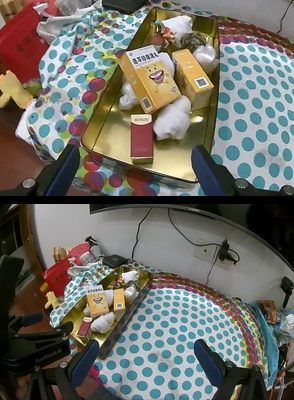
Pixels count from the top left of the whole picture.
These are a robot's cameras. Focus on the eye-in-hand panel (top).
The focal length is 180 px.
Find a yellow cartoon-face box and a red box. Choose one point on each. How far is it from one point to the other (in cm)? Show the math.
Yellow cartoon-face box: pixel (151, 82), depth ≈ 23.4 cm
Red box: pixel (141, 139), depth ≈ 22.6 cm
Offset in the image plane ≈ 7.5 cm
Depth offset = 23.4 - 22.6 = 0.8 cm
Total distance = √(offset in the image plane² + depth offset²) = √(7.5² + 0.8²) = 7.5 cm
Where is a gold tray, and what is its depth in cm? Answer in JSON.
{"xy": [211, 129], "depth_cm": 21.4}
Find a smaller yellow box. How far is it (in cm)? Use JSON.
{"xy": [192, 77], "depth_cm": 25.0}
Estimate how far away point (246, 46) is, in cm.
36.8
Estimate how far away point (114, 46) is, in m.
0.389
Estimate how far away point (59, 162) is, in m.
0.087
